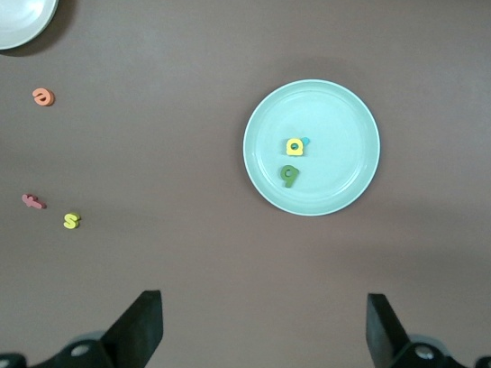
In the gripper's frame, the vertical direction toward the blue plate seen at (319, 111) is up.
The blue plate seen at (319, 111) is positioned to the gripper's right.
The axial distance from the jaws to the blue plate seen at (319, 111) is 0.37 meters.
